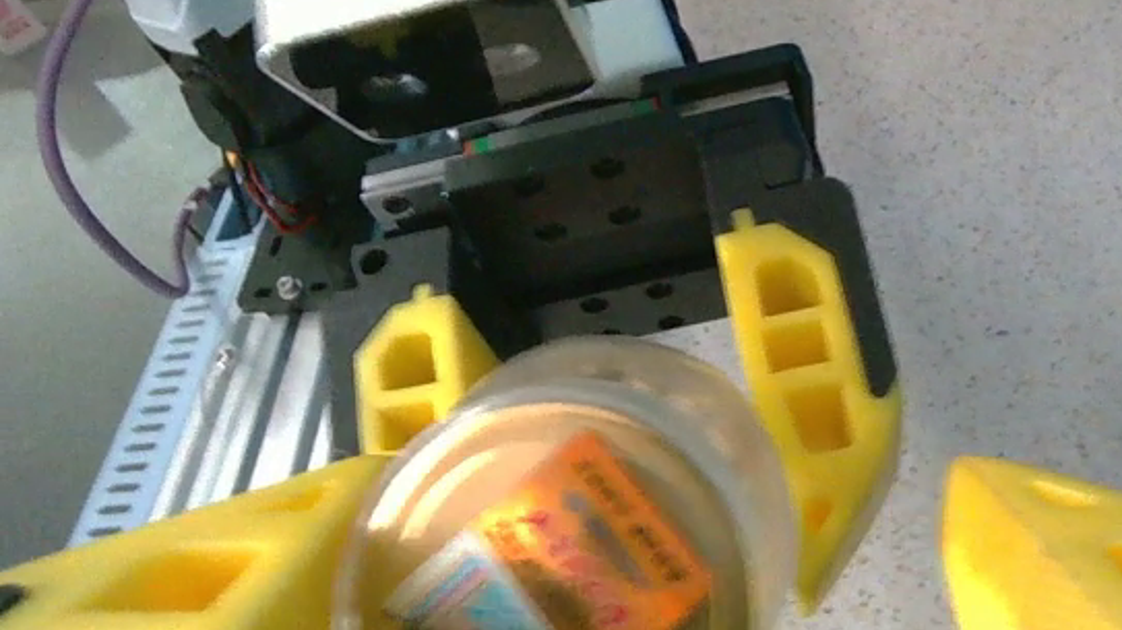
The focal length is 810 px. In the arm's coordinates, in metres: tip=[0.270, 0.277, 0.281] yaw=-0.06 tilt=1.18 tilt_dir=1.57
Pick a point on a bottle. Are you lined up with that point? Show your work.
Bottle: at (569, 525)
Where the gripper would land if lowered straight down: (676, 500)
Error right in the image ≈ -0.006 m
Error up in the image ≈ -0.010 m
Image right, in the arm's axes = (cos(yaw), sin(yaw)) = (cos(-0.06), sin(-0.06)) = (0.998, -0.060)
Image up, in the arm's axes = (-sin(yaw), cos(yaw)) = (0.060, 0.998)
Move = error right · image right + error up · image up = -0.006 · (0.998, -0.060) + (-0.010) · (0.060, 0.998) = (-0.007, -0.010) m
Target = tip + move = (0.270, 0.277) + (-0.007, -0.010) = (0.263, 0.267) m
Length of the move = √((-0.007)² + (-0.010)²) = 0.012 m
Lined up (within 0.02 m)? 0.012 < 0.02, so yes
